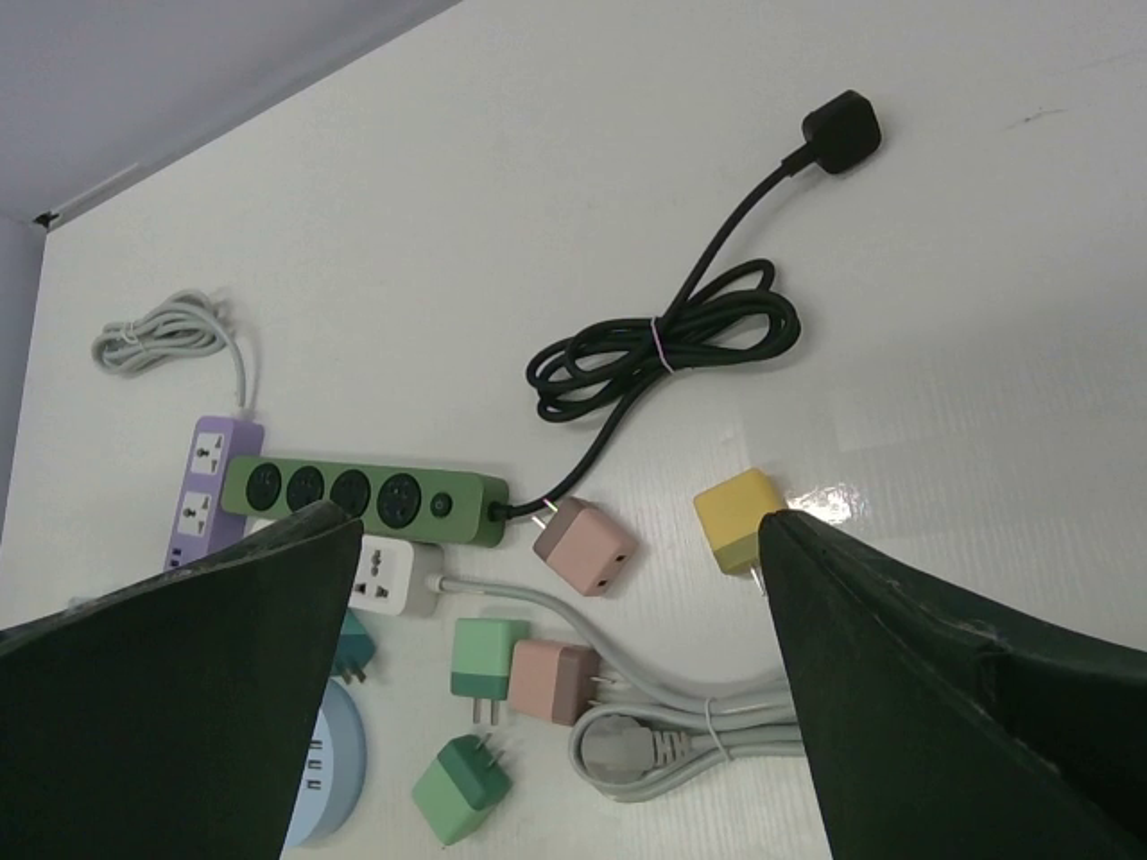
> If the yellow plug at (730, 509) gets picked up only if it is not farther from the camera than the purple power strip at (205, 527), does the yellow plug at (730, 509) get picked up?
Yes
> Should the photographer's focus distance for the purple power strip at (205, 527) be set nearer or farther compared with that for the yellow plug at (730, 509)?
Farther
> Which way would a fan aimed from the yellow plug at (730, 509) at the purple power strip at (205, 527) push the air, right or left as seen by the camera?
Left
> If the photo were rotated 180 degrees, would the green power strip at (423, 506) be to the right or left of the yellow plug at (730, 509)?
Right
